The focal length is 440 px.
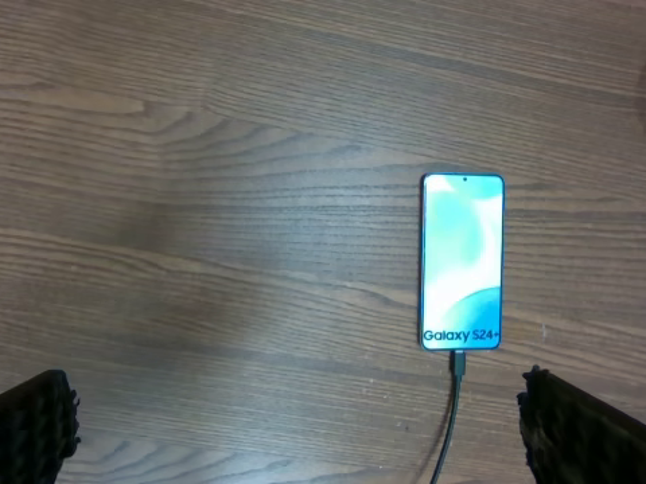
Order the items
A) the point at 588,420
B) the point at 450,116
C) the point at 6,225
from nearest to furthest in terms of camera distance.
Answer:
the point at 588,420 → the point at 6,225 → the point at 450,116

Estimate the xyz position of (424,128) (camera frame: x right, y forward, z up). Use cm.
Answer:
(9.0, 39.8, 10.1)

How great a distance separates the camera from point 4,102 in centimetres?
33.0

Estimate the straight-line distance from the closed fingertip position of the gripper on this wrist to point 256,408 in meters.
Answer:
0.307

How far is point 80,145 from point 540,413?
0.368m

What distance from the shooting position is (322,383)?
387 millimetres

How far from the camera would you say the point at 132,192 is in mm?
351

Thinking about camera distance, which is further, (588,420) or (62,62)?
(62,62)

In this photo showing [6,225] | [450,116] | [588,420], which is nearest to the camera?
[588,420]

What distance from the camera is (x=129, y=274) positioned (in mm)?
353

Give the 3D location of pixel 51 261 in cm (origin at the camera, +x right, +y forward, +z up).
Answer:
(-22.3, 34.1, -1.6)

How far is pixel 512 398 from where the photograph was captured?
1.384 ft

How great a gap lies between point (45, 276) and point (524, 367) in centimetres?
43.3

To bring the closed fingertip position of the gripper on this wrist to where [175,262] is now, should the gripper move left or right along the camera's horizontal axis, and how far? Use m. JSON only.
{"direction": "left", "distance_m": 0.116}

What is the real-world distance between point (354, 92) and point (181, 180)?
16.9 centimetres

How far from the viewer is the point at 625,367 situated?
17.45 inches

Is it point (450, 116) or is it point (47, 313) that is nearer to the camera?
point (47, 313)

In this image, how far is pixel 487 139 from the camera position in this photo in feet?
1.345

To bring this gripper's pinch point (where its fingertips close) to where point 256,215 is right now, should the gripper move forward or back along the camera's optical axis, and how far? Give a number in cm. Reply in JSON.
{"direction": "forward", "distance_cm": 27.7}

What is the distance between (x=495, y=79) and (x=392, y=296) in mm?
219

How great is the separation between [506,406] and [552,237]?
0.164 m

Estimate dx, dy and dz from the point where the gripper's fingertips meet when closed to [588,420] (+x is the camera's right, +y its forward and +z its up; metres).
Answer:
(0.054, -0.017, 0.003)

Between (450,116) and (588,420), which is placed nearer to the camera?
(588,420)

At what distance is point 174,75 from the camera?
1.168 ft

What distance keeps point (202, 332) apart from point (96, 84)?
225mm

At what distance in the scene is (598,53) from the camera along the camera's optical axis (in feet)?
1.408

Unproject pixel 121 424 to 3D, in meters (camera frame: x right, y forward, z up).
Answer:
(-0.170, 0.355, -0.154)
